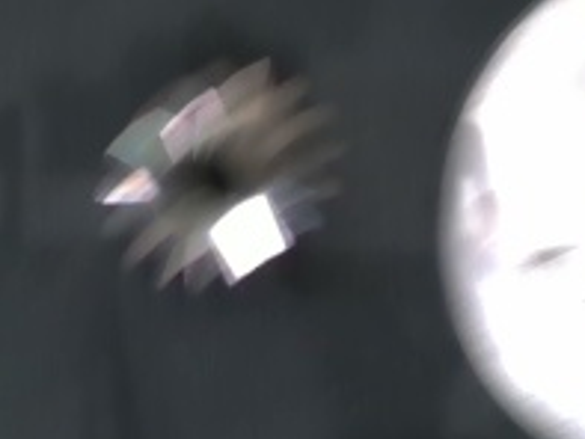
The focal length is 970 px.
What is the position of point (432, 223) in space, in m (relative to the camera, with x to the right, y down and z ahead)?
(0.033, 0.001, 0.235)

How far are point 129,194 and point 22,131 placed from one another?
36mm

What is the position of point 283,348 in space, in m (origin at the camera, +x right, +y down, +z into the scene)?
(-0.003, 0.031, 0.235)

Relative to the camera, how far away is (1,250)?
22.1cm

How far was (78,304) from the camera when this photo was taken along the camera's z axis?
0.741 ft

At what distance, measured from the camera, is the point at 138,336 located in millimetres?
230

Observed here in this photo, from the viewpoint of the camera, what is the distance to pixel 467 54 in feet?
0.751

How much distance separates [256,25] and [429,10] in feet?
0.133

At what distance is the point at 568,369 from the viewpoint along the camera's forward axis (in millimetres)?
238

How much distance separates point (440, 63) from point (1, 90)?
0.336 feet

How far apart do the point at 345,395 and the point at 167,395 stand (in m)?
0.043

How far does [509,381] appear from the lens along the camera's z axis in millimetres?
244

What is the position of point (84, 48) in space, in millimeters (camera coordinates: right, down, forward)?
(-48, -39, 216)

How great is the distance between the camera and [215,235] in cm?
20.3

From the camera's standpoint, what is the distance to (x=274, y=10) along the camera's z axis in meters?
0.220

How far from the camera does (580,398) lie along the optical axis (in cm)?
23.9
